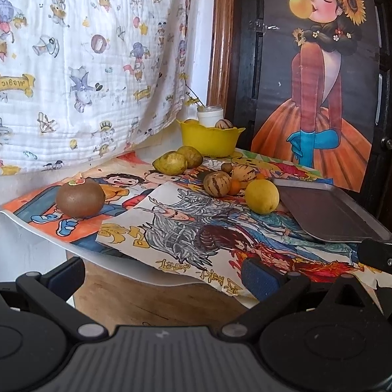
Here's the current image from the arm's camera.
The brown kiwi at (x=80, y=199) is approximately 45 millimeters in width.
Ranking the yellow lemon at (x=261, y=196) and the brown kiwi at (x=80, y=199) by depth, the farther comes out as the yellow lemon.
When the yellow bowl at (x=208, y=141) and the patterned white cloth at (x=35, y=69) are compared by camera distance, the farther is the yellow bowl.
Along the camera's viewing axis, the empty metal tray at (x=328, y=211) is 400 millimeters out.
As the crow flies, the brown kiwi at (x=80, y=199) to the yellow lemon at (x=261, y=196) is 262 millimeters.
The patterned white cloth at (x=35, y=69) and the yellow bowl at (x=208, y=141) are 521 millimeters apart.
